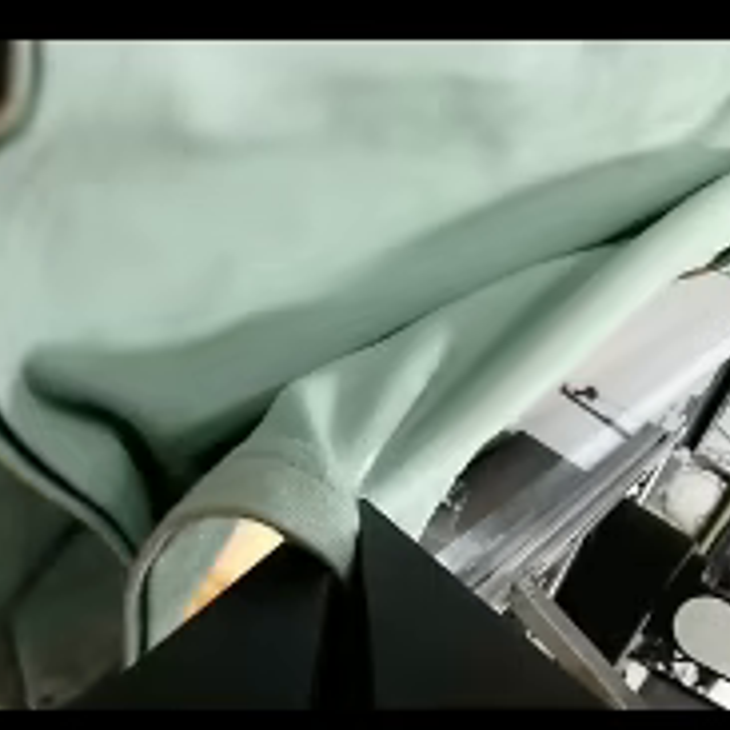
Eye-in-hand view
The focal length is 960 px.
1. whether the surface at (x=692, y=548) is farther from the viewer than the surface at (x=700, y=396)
No.
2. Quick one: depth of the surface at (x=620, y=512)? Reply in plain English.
About 79.9 centimetres from the camera.
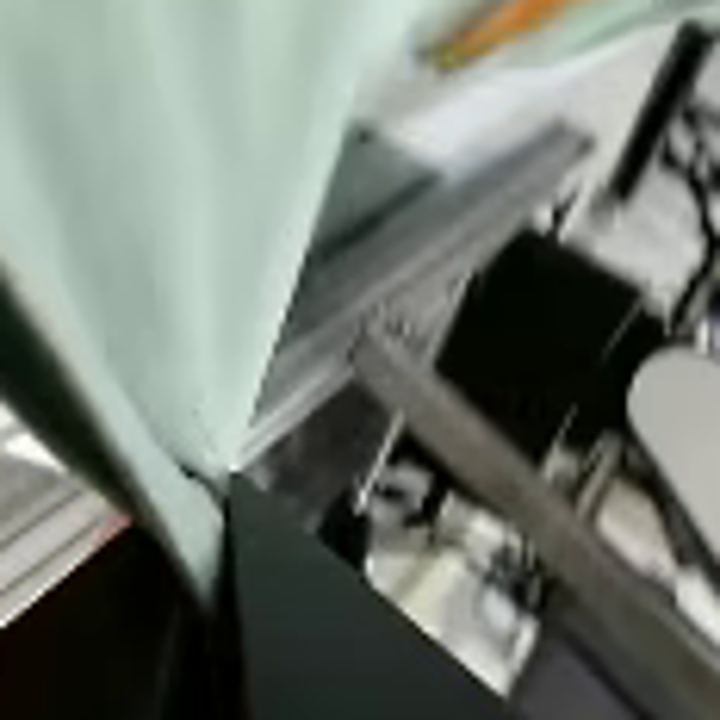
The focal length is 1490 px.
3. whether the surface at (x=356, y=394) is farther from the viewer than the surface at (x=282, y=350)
Yes.
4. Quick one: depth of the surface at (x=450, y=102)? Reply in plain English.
About 63.4 centimetres from the camera.
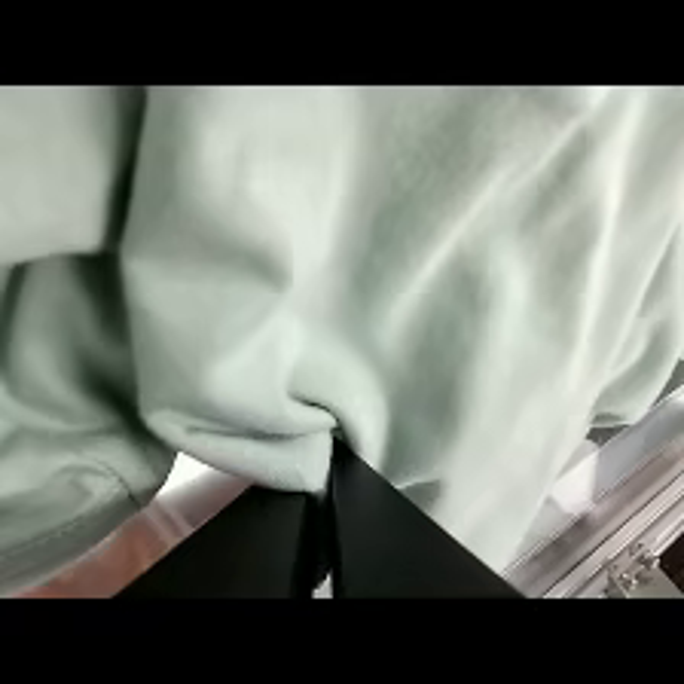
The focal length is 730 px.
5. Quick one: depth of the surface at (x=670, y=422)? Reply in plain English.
About 40.4 centimetres from the camera.
